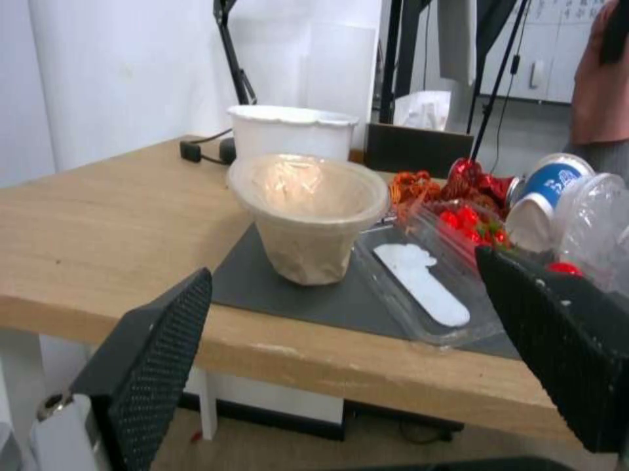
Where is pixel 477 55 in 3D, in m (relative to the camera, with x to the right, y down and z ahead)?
(0.614, -0.534, 1.214)

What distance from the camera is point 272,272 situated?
0.982 ft

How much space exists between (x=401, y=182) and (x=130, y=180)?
16.63 inches

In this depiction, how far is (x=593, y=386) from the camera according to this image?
0.225ft

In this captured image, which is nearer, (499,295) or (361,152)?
(499,295)

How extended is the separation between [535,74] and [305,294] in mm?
2736

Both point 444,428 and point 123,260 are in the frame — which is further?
point 444,428

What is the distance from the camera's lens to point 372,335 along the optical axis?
23.9cm

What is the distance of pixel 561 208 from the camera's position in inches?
13.42

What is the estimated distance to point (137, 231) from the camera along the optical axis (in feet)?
1.143

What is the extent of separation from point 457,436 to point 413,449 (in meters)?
0.184

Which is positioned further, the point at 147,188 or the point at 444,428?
the point at 444,428

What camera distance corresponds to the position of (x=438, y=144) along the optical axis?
2.247ft

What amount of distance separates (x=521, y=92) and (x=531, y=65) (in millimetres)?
143

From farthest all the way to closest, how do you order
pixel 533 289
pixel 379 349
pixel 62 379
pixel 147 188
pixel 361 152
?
pixel 62 379
pixel 361 152
pixel 147 188
pixel 379 349
pixel 533 289

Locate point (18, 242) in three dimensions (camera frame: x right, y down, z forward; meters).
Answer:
(-0.289, 0.001, 0.303)

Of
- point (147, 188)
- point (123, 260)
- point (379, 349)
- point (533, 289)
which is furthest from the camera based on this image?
point (147, 188)

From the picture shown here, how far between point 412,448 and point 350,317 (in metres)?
0.997

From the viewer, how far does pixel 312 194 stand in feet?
1.232

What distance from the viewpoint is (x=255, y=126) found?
0.456 metres

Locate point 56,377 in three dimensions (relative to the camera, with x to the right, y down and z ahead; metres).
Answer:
(-0.808, 0.319, 0.977)

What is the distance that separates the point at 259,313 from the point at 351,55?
60.0cm

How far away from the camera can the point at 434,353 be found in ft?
0.750
